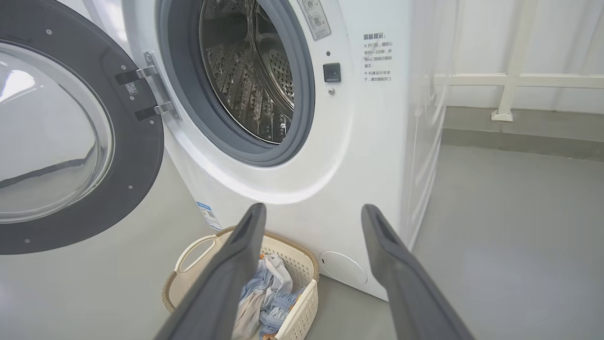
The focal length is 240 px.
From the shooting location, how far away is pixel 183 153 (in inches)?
23.50

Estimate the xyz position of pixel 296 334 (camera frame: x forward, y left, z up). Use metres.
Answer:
(0.403, 0.010, -0.293)

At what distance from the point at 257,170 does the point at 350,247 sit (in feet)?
0.80

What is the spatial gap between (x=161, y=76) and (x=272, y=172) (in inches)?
11.90

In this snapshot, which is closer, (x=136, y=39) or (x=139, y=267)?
(x=136, y=39)

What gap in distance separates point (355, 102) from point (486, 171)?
779mm

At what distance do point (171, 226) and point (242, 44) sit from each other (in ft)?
2.18

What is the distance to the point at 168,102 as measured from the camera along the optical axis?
0.54m

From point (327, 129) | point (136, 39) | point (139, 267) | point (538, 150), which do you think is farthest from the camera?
point (538, 150)

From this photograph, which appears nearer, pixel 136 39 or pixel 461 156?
pixel 136 39

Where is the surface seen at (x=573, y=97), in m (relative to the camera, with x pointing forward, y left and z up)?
(0.903, -1.072, 0.292)

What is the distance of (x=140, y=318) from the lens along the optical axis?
1.871 feet

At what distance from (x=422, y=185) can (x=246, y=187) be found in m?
0.38

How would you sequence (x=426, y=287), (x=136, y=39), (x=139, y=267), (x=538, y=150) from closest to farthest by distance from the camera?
(x=426, y=287) → (x=136, y=39) → (x=139, y=267) → (x=538, y=150)

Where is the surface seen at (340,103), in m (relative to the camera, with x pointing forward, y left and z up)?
(0.326, -0.051, 0.087)

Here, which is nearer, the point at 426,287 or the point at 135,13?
the point at 426,287

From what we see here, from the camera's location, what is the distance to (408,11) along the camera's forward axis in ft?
0.74

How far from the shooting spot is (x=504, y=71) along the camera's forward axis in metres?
0.93

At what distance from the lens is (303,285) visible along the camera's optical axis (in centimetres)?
51.9

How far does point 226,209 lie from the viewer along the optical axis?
25.26 inches

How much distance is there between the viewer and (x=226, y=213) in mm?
656

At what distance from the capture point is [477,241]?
0.59 meters

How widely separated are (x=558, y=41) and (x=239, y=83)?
1.09 meters
